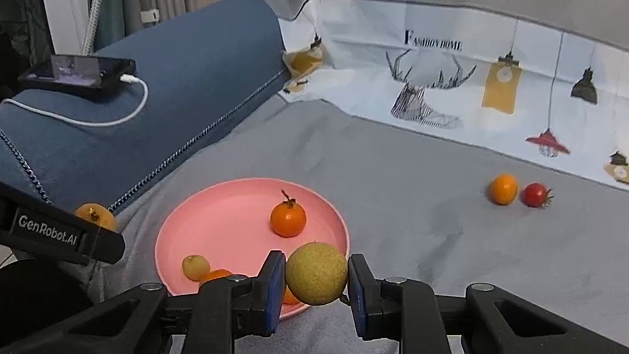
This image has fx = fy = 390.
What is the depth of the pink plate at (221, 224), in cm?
41.5
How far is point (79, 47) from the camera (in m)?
1.024
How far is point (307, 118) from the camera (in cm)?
61.9
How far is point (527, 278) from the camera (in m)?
0.362
